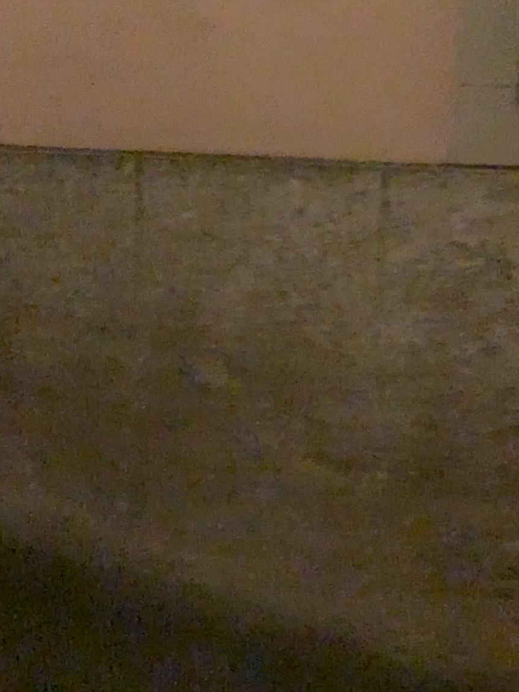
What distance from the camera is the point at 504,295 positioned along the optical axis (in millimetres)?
2128

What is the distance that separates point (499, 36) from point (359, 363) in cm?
81

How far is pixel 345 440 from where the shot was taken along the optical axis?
7.55ft

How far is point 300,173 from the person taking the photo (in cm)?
224

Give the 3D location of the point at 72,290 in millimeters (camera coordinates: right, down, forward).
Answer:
(-470, -140, 2467)

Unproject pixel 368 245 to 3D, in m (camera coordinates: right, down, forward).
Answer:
(0.25, -0.23, 2.21)

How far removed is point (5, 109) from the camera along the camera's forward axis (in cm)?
248

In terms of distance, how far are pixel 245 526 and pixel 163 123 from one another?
3.30 feet

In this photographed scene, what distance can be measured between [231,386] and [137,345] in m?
0.27

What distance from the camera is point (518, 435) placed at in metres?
2.17

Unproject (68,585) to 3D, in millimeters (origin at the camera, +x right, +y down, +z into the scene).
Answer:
(-490, 614, 2601)

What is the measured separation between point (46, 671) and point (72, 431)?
0.56 meters

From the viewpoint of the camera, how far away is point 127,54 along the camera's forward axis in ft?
7.68

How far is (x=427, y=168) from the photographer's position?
215 cm

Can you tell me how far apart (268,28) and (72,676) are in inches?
61.5

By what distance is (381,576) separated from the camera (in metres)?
2.33

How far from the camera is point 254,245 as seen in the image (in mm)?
2297
